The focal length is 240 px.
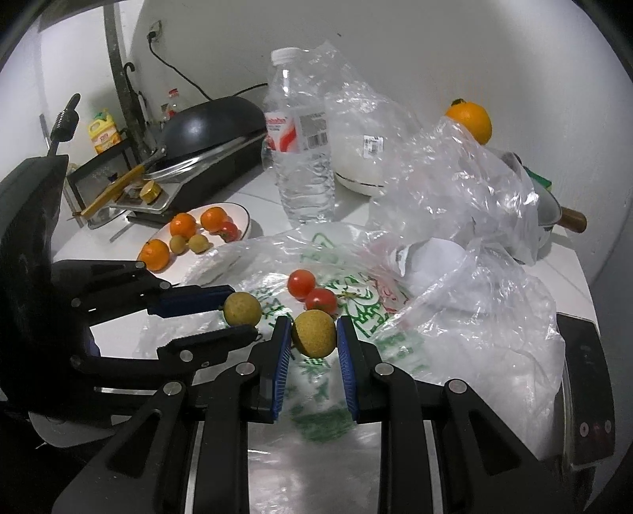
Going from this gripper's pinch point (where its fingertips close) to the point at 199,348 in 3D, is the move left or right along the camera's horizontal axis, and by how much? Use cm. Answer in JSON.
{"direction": "left", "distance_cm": 6.0}

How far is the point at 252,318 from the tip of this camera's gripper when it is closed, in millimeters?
40

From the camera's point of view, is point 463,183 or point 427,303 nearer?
point 463,183

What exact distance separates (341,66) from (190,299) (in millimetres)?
411

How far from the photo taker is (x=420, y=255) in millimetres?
177

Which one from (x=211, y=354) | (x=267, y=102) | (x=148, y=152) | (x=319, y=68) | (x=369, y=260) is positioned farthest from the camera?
(x=148, y=152)

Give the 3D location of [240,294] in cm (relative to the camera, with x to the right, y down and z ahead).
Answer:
(-4.6, 2.3, 14.7)

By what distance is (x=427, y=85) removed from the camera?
0.374 meters

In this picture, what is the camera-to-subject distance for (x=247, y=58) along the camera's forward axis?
1.627 ft

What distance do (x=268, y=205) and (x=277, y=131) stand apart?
0.165 m

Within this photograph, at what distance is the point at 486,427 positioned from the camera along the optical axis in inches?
1.73

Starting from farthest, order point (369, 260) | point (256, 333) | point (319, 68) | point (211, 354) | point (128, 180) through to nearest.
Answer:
point (128, 180) > point (319, 68) > point (369, 260) > point (256, 333) > point (211, 354)

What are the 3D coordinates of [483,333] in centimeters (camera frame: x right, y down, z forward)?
(12.8, 5.7, 14.3)

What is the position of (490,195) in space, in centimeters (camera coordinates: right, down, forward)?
(11.7, -4.1, 12.5)

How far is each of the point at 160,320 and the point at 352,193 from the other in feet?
1.060

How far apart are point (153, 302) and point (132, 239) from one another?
39.5 centimetres

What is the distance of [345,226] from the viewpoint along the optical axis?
22.5 centimetres

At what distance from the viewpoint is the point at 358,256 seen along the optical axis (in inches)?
7.98

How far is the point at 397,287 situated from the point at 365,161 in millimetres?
205

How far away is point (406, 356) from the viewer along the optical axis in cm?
16.9

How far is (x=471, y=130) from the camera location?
308 mm

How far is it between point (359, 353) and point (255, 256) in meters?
0.175

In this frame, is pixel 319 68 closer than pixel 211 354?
No

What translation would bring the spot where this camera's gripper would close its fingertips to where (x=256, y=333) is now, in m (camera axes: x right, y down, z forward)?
(-0.035, 0.008, 0.008)

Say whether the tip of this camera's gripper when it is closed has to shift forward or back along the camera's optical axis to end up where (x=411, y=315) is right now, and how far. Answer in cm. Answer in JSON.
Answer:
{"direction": "forward", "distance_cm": 3.7}

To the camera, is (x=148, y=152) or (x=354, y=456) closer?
(x=354, y=456)

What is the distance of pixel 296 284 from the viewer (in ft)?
0.721
